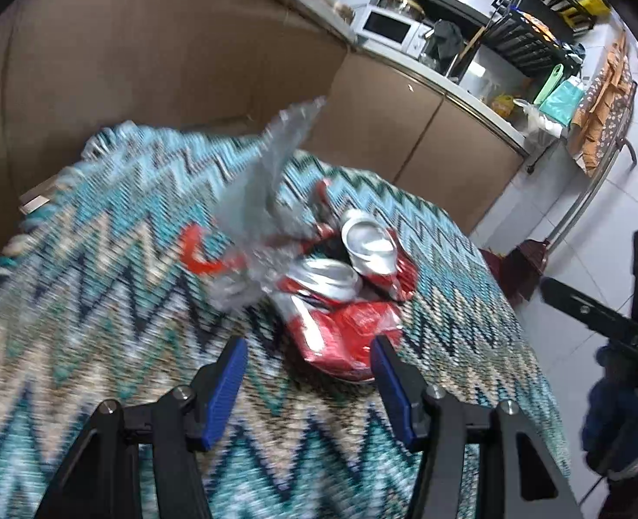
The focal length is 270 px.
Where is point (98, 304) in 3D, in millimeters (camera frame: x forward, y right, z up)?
(121, -135, -26)

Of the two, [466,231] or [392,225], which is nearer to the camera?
[392,225]

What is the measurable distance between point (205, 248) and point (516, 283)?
869mm

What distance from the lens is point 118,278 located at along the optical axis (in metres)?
0.14

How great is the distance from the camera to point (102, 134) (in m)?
0.23

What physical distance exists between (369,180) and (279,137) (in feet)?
0.93

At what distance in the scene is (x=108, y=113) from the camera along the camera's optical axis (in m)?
0.24

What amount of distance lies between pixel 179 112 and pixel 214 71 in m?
0.11

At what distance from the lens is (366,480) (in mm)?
115

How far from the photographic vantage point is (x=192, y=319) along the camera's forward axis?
148 mm

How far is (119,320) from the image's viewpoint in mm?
123

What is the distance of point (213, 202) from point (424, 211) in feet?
1.13

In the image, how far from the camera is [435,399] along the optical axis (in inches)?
2.80

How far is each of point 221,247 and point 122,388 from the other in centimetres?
12.8

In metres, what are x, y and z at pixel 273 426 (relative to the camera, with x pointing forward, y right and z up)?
(0.123, -0.024, -0.090)

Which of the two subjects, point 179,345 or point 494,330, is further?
point 494,330

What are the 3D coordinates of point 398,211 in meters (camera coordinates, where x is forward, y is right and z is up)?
(0.382, 0.119, 0.071)

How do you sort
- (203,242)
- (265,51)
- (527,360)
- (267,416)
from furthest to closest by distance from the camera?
(265,51), (527,360), (203,242), (267,416)

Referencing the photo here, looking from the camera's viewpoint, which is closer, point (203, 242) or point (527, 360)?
point (203, 242)

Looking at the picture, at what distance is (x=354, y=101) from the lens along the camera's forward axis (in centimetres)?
101.5

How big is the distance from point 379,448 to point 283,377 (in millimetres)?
77

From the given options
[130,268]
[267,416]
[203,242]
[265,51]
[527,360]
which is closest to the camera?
[267,416]

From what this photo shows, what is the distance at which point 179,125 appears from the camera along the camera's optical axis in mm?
397
